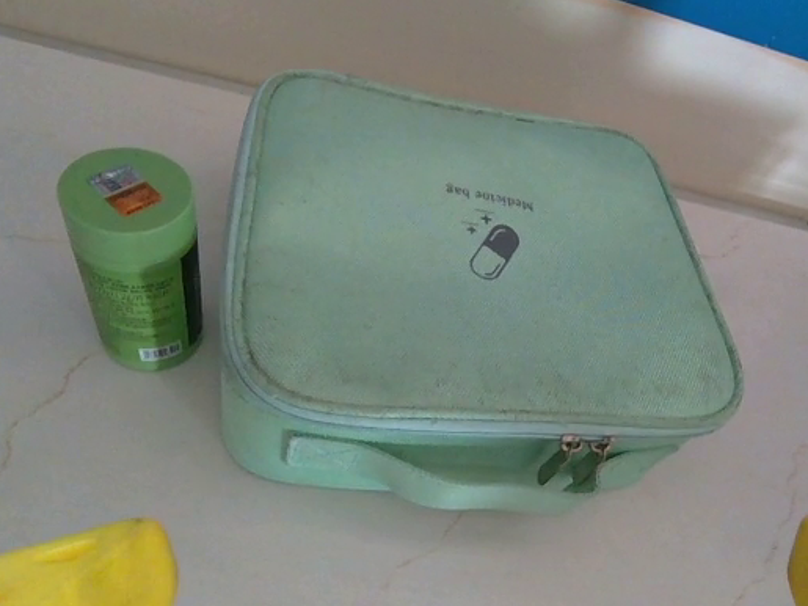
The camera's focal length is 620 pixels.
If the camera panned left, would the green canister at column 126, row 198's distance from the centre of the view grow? no
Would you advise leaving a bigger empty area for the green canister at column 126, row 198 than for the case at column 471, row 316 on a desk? no
